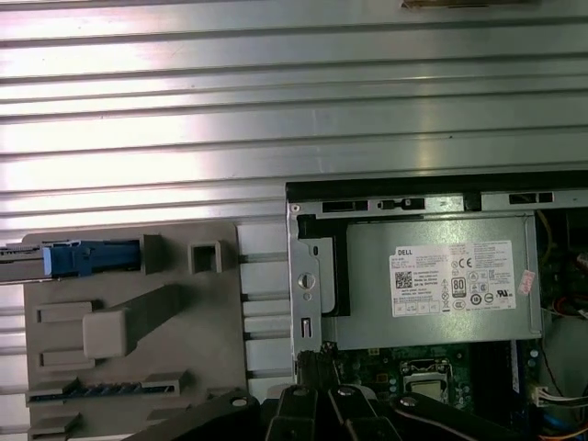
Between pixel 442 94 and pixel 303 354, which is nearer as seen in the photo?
pixel 303 354

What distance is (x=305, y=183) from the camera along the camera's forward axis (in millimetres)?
209

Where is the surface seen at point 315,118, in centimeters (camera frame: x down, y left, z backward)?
(-11.1, -2.3, -38.2)

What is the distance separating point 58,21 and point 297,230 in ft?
1.222

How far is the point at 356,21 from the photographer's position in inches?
15.14

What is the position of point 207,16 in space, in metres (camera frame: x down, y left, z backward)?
(-0.221, 0.092, -0.381)

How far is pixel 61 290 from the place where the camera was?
36.1cm

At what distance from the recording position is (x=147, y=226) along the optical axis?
1.217ft

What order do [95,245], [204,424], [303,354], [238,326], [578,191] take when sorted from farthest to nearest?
[238,326], [95,245], [578,191], [303,354], [204,424]

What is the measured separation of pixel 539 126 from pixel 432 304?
0.951 ft

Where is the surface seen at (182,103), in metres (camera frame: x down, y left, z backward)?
(-0.127, 0.117, -0.379)

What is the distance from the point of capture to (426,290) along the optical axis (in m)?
0.221

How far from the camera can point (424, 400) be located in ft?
0.368

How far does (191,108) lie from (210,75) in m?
0.040

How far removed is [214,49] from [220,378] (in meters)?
0.341

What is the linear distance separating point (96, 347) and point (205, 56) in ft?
0.981

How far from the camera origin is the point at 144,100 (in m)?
0.378

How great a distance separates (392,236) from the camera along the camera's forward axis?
0.723 ft

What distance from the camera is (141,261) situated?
1.084 ft

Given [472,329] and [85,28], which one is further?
[85,28]

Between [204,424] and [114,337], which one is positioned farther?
[114,337]

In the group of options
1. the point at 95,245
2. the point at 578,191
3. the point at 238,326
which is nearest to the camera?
the point at 578,191

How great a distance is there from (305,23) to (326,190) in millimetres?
261
